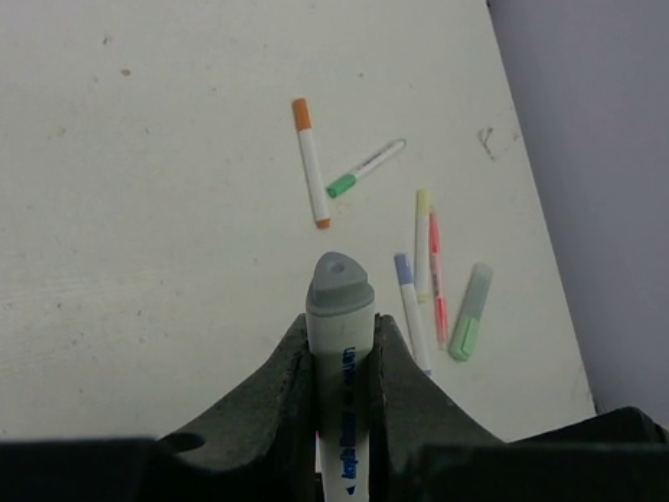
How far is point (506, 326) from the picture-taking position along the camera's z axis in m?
0.649

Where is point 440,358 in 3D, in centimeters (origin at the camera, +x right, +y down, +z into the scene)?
(10.9, 11.0, 57.3)

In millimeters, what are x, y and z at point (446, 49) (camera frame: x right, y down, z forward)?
(142, -256, 696)

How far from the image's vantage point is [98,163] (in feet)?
1.346

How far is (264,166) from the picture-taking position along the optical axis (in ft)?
1.622

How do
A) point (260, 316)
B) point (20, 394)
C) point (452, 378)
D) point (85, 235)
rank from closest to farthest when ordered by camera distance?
point (20, 394)
point (85, 235)
point (260, 316)
point (452, 378)

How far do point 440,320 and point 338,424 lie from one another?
46.5 cm

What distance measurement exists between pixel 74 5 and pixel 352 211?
0.281 m

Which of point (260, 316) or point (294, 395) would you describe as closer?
point (294, 395)

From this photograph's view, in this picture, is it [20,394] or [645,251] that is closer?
[20,394]

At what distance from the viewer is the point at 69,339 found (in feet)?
1.239

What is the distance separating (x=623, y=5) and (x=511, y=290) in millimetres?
404

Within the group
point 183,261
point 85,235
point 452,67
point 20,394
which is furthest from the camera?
point 452,67

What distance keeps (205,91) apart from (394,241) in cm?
22.9

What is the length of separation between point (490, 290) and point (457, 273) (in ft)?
0.193

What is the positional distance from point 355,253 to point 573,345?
374 mm

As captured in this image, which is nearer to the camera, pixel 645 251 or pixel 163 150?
pixel 163 150

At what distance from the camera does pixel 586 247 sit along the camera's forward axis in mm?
765

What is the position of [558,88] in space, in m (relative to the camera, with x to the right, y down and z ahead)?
(0.320, -0.232, 0.768)

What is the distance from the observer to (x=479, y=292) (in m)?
0.621

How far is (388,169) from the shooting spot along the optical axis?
0.587 meters

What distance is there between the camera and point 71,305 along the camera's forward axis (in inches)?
15.03

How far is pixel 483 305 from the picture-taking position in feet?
2.020
